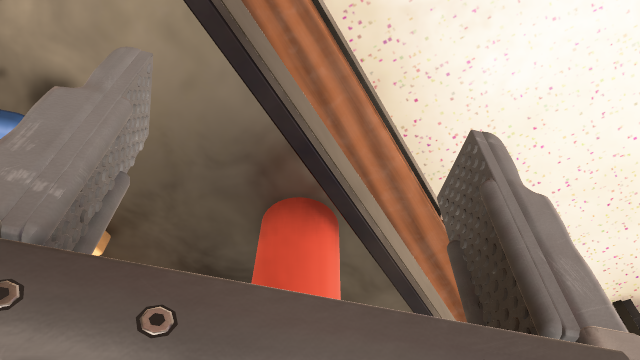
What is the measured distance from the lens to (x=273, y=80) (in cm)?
34.7

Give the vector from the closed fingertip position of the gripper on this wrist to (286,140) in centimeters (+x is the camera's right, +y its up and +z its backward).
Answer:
(-2.1, 1.4, -21.0)

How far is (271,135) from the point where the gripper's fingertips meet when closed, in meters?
0.23

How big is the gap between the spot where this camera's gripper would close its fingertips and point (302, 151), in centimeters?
21.5

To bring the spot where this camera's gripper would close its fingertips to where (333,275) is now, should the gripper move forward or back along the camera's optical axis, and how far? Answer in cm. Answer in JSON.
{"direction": "forward", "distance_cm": 21.2}

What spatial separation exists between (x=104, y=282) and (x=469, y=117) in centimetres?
135.7

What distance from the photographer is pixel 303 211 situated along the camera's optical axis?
15.78 inches

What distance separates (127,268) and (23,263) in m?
0.01

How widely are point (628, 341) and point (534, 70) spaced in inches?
51.18

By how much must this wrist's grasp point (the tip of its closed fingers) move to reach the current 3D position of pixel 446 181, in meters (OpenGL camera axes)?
(0.045, -0.015, -0.008)

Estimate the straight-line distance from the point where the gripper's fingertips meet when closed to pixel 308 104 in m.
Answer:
0.25

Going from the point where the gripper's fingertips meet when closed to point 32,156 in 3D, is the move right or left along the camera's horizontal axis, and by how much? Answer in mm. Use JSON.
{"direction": "left", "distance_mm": 49}

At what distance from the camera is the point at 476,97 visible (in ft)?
4.27

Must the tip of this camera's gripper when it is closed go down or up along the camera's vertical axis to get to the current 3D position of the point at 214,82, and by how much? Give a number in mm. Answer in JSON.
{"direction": "up", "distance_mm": 55}

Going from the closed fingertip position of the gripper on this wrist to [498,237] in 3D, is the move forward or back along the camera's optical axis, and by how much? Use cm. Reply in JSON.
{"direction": "back", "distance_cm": 3.6}

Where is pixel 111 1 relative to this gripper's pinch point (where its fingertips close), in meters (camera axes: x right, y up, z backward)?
(-0.132, 0.102, -0.170)

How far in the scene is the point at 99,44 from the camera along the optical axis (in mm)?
340

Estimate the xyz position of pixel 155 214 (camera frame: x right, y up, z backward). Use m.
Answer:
(-0.142, -0.030, -0.429)

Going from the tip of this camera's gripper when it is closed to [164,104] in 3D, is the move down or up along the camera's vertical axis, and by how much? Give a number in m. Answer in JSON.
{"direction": "up", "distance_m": 0.041}

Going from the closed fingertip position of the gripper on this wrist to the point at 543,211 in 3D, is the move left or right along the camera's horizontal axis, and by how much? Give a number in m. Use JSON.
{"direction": "right", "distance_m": 0.058}
